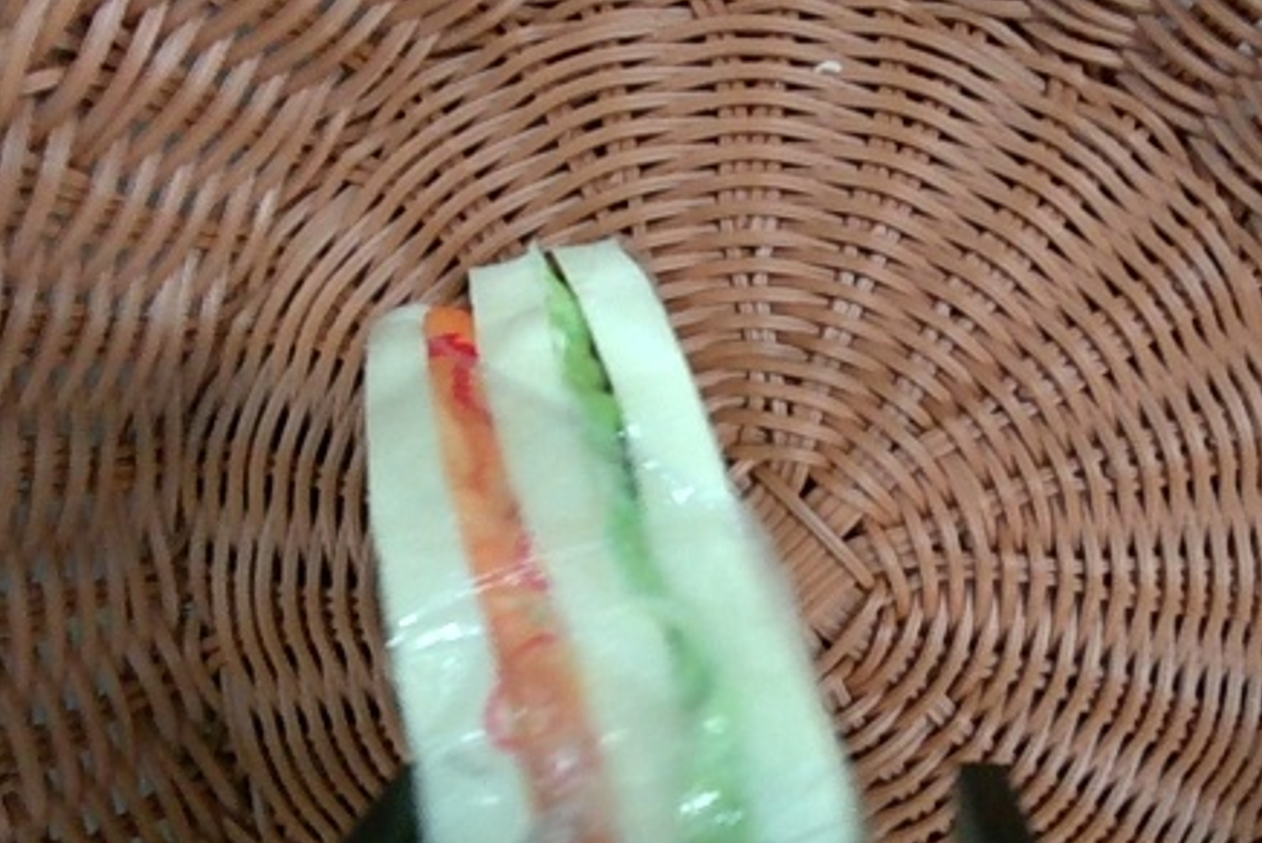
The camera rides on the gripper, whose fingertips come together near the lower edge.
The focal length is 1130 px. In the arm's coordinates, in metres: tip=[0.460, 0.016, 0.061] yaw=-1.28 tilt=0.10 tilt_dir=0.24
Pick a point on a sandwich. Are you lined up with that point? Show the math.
Sandwich: at (617, 696)
Where the gripper would land: (711, 806)
Error right in the image ≈ -0.010 m
Error up in the image ≈ 0.024 m
Image right, in the arm's axes = (cos(yaw), sin(yaw)) = (cos(-1.28), sin(-1.28)) = (0.287, -0.958)
Image up, in the arm's axes = (-sin(yaw), cos(yaw)) = (0.958, 0.287)
Move = error right × image right + error up × image up = -0.010 × (0.287, -0.958) + 0.024 × (0.958, 0.287) = (0.020, 0.016) m
New position = tip + move = (0.460, 0.016) + (0.020, 0.016) = (0.480, 0.032) m
Distance to move = √(0.020² + 0.016²) = 0.026 m
Lined up (within 0.02 m)? 0.026 ≥ 0.02, so no
